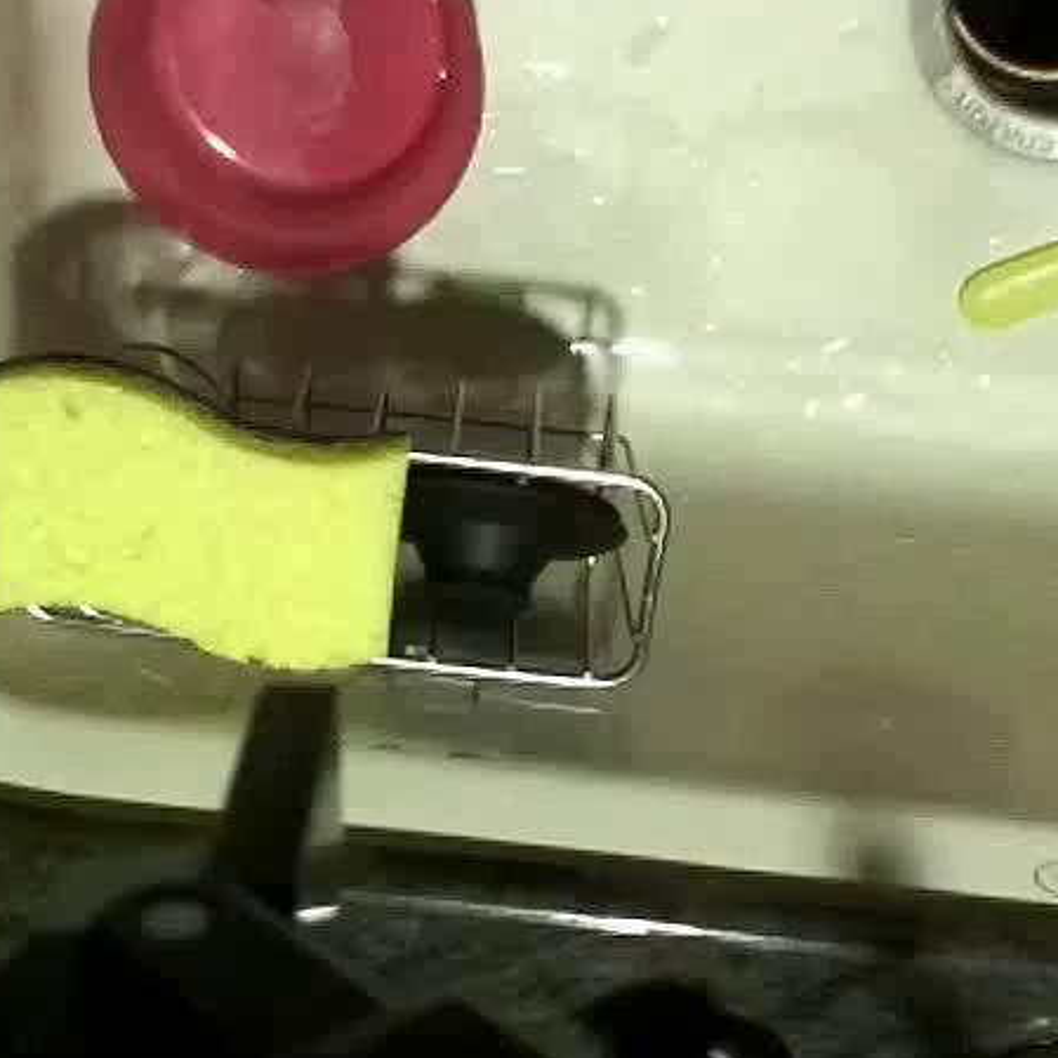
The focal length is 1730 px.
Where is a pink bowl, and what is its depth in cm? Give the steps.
Location: (279, 53)
Edge pixels: (90, 76), (481, 76)
Size in pixels = 481 - 90 = 391 px
True size ≈ 12.2 cm
Distance from the camera = focal length * true size / size in pixels = 1730 * 12.2 / 391 = 54.0 cm
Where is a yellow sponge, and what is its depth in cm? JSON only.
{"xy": [173, 519], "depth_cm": 46.4}
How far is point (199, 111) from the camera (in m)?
0.567
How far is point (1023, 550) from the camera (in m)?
0.599
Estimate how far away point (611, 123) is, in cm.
57.2
